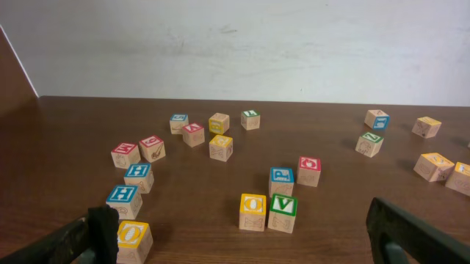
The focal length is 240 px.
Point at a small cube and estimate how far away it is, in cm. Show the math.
Location: (125, 198)
Opposite edges: (106, 202), (142, 202)
Size in the image = 142 - 106 = 36 px
Real size ≈ 4.3 cm
Depth = focal length × real size / size in the image = 240 × 4.3 / 36 = 28.7 cm
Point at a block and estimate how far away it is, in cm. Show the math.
Location: (253, 201)
Opposite edges: (251, 230), (254, 194)
Size in the image = √((254 - 251)² + (230 - 194)²) = 36 px
Real size ≈ 4.2 cm
Depth = focal length × real size / size in the image = 240 × 4.2 / 36 = 28.0 cm
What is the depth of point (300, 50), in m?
0.56
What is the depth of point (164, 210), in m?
0.31
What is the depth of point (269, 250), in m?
0.26
